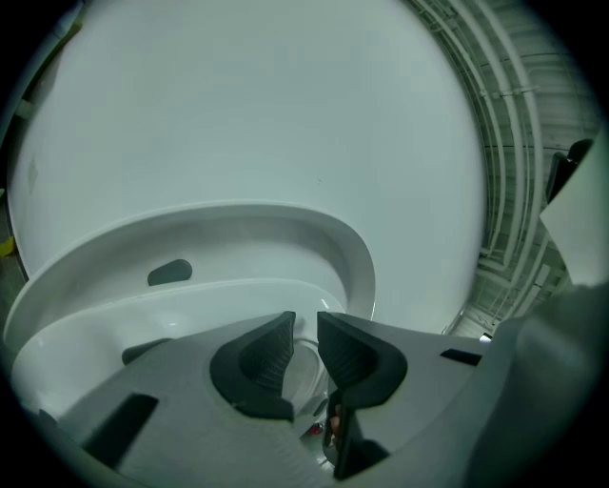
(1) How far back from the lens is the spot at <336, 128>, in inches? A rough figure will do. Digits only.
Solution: 8
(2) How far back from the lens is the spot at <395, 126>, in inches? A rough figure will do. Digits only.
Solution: 10
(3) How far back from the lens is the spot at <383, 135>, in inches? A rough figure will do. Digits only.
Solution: 9
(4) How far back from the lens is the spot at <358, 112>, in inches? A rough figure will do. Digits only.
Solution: 8
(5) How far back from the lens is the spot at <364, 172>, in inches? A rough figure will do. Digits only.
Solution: 9
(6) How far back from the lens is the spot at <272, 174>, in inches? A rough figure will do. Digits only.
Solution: 6
